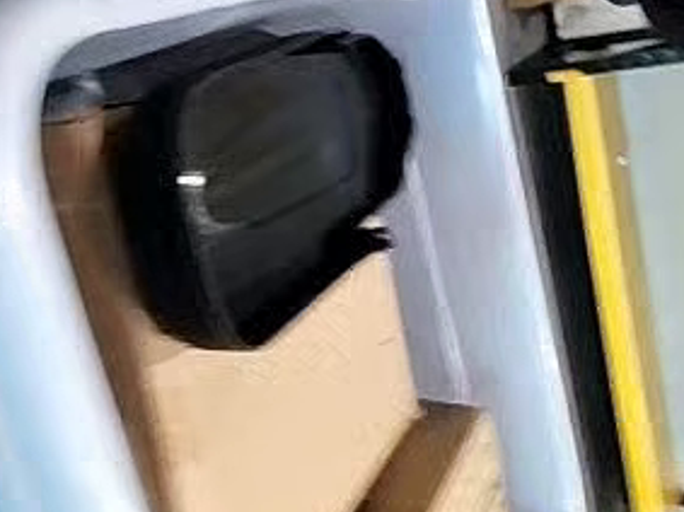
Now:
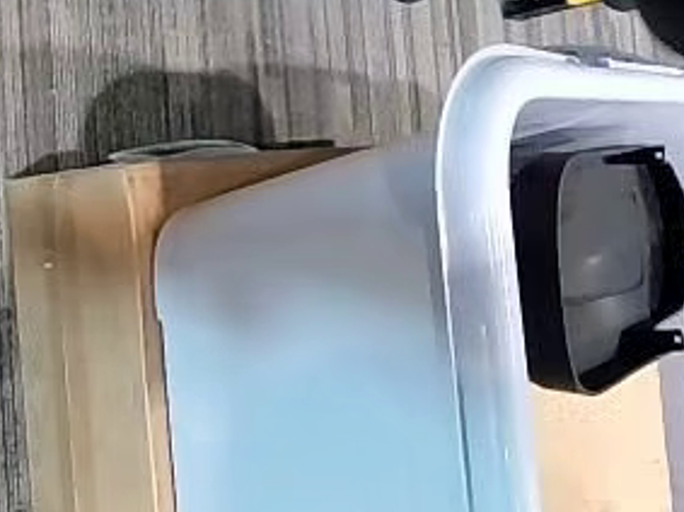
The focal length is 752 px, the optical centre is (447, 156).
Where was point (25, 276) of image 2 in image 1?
out of view
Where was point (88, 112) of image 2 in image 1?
out of view
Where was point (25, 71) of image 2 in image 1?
out of view
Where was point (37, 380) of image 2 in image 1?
out of view
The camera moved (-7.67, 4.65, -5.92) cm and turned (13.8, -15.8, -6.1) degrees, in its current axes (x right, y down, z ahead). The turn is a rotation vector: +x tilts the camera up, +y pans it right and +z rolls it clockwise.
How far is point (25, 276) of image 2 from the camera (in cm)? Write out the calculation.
Match in image 1: out of view, so can't triangulate
Depth by eye ≈ 54.1 cm
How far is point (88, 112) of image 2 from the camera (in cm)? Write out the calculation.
Match in image 1: out of view, so can't triangulate
Depth by eye ≈ 60.5 cm
